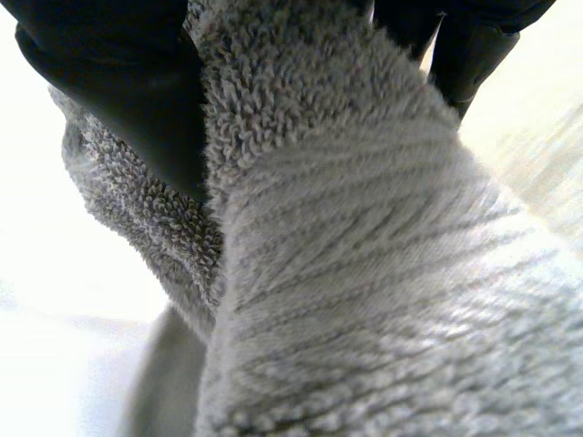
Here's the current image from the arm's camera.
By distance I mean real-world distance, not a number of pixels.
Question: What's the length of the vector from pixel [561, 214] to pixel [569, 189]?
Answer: 4 centimeters.

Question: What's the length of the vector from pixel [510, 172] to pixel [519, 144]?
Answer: 5 centimeters.

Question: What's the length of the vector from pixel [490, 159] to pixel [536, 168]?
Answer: 7 centimeters.

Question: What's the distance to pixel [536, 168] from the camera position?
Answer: 56 centimeters.

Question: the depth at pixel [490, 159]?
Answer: 59 centimeters.

